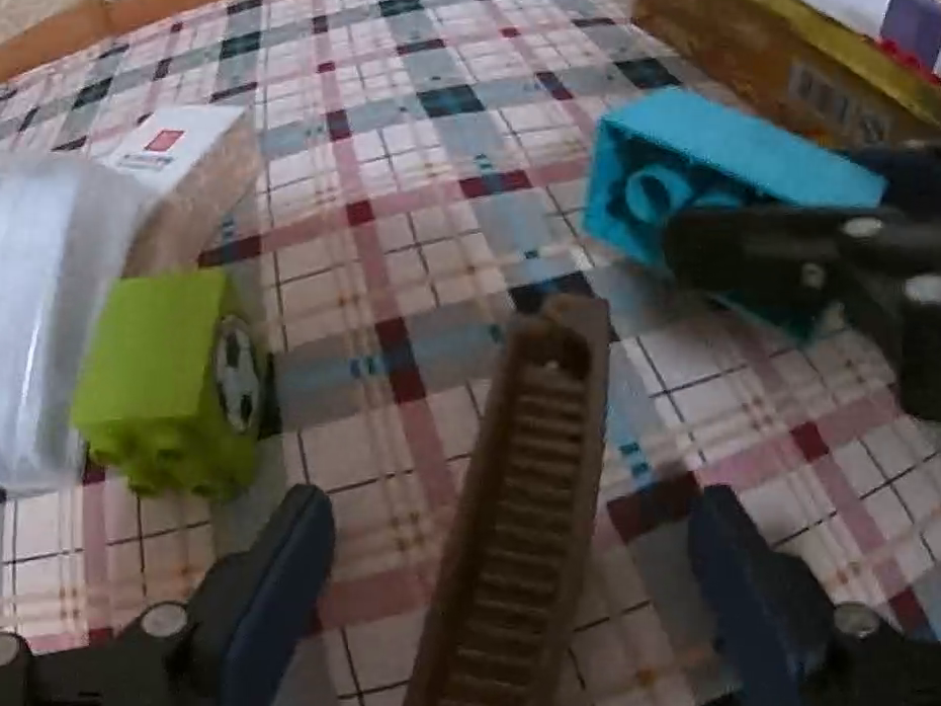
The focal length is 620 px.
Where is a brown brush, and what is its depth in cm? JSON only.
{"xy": [518, 538], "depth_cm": 10.8}
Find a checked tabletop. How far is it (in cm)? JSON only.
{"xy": [375, 133], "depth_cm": 20.5}
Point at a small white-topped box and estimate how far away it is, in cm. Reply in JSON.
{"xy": [192, 153], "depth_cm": 16.3}
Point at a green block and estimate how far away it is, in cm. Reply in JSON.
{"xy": [168, 380], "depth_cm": 10.7}
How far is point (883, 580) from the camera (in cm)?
10.9
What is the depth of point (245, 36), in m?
0.271
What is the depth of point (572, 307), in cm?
13.8
